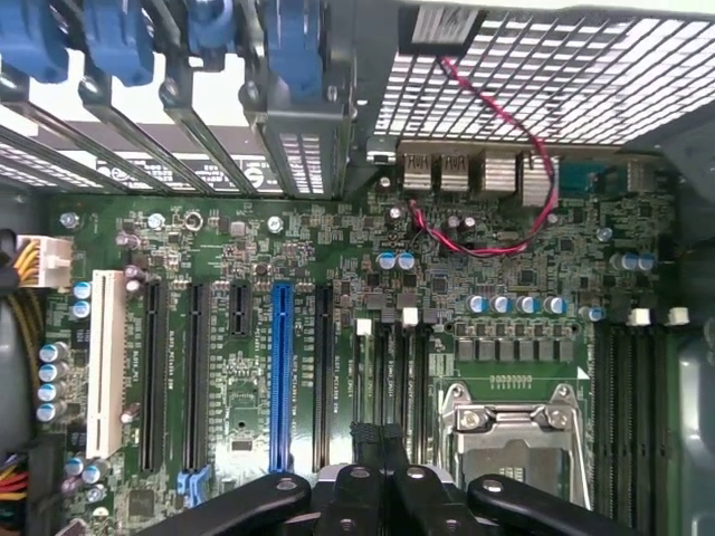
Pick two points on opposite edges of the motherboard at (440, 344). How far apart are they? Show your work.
Actual span ≈ 30.1 cm
Opposite edges: (46, 360), (659, 336)
Apparent span = √((659 - 46)² + (360 - 336)²) = 613 px
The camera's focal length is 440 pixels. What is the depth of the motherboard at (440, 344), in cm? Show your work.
Depth = focal length · actual span / apparent span = 440 · 30.1 / 613 = 21.6 cm
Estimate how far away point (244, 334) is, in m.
0.214
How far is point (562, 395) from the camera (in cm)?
22.6
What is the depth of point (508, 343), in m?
0.220
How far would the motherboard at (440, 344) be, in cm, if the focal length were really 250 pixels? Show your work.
Depth = focal length · actual span / apparent span = 250 · 30.1 / 613 = 12.3 cm
